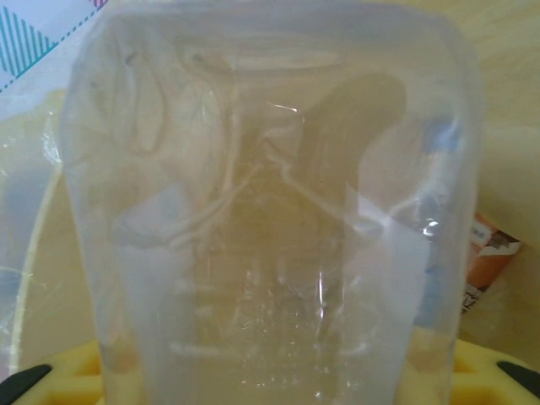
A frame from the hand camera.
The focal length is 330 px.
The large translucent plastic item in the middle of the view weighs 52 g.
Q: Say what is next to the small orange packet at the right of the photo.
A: The large translucent plastic object is next to the orange packet.
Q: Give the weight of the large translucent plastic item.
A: 52 g
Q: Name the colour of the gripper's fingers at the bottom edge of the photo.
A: yellow with black tips
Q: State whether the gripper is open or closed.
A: The gripper is open, with its fingers spread apart.
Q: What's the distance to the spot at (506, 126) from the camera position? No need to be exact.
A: ~19 centimeters
